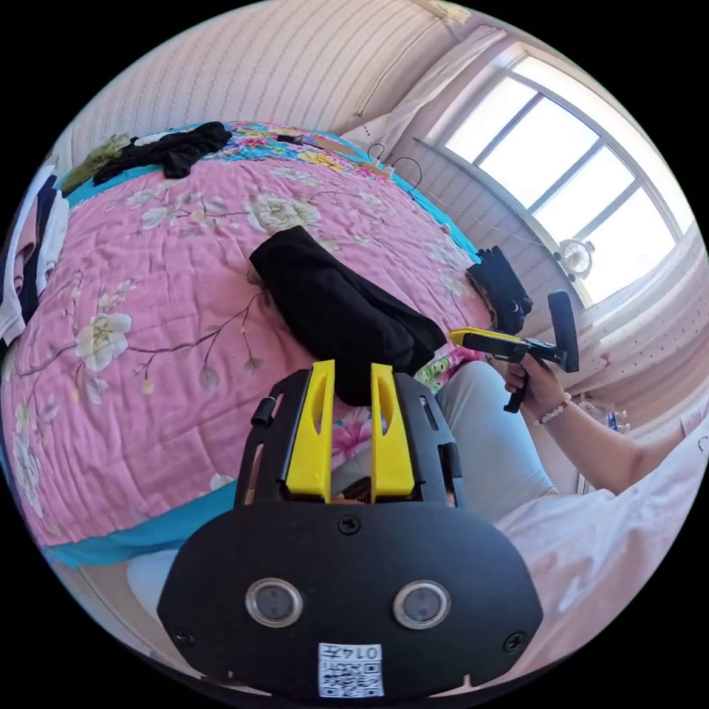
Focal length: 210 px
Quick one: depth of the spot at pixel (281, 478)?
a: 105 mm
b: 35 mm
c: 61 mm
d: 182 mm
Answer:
c
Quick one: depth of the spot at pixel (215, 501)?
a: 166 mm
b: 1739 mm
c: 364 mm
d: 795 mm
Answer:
a
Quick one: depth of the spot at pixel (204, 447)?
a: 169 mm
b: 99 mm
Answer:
a
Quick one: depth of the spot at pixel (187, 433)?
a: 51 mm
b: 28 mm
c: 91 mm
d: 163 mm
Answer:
d
